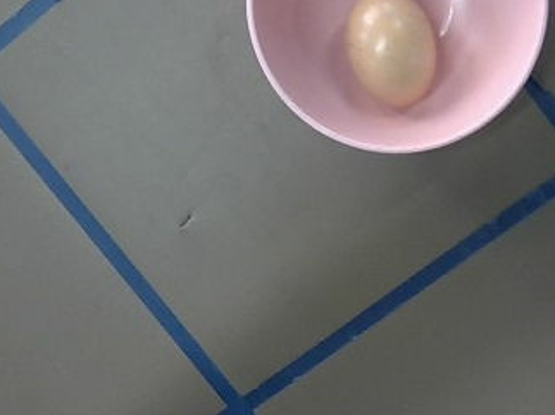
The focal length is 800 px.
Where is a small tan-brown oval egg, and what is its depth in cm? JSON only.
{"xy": [390, 33], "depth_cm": 37.7}
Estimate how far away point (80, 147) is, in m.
0.43
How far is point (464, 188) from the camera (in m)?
0.42
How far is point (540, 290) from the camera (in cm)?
42.8
